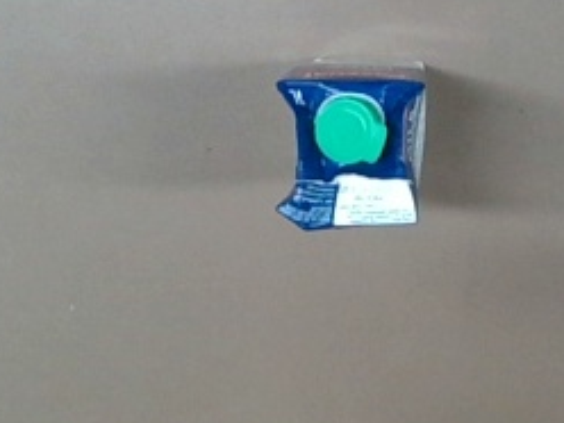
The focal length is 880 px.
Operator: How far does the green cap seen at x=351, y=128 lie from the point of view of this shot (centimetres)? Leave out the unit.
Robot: 40.8
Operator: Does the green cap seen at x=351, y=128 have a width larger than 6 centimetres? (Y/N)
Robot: N
